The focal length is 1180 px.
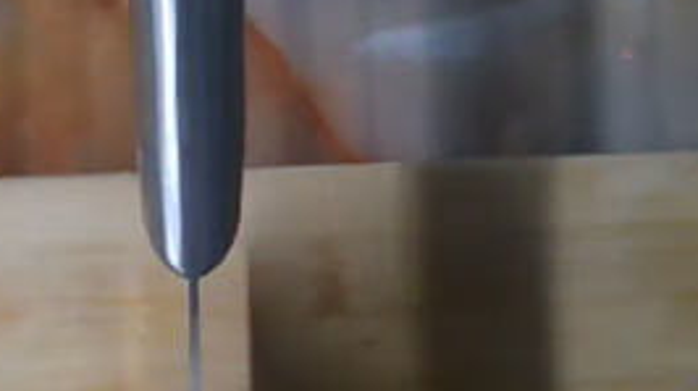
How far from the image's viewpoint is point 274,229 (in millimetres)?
305

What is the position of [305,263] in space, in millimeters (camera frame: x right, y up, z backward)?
(-11, -18, -305)

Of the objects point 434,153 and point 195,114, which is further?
point 434,153

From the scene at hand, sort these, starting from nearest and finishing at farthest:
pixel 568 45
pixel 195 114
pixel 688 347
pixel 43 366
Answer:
pixel 195 114, pixel 43 366, pixel 688 347, pixel 568 45

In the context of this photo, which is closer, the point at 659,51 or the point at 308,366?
the point at 308,366

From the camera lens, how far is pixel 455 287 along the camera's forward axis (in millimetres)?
309

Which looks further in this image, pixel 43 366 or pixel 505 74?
pixel 505 74

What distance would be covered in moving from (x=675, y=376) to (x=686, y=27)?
0.318 feet

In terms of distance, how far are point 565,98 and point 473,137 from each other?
0.091 ft

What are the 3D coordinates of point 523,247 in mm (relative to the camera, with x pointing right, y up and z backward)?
(45, -13, -312)

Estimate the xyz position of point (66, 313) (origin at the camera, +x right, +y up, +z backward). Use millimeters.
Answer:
(-72, -30, -297)

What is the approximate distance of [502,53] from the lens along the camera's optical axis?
334 millimetres

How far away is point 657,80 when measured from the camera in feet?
1.111

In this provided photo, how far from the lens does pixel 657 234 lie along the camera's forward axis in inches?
12.47

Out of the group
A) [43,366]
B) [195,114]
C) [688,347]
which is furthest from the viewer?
[688,347]

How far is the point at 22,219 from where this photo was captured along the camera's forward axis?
297 millimetres

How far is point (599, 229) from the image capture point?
0.315 metres

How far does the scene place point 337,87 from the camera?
12.93 inches

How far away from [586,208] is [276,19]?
0.318 feet

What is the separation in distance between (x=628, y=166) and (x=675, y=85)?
0.118ft

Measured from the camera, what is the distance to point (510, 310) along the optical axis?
0.311m

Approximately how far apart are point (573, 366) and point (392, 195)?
0.207 feet

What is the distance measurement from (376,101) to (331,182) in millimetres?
33
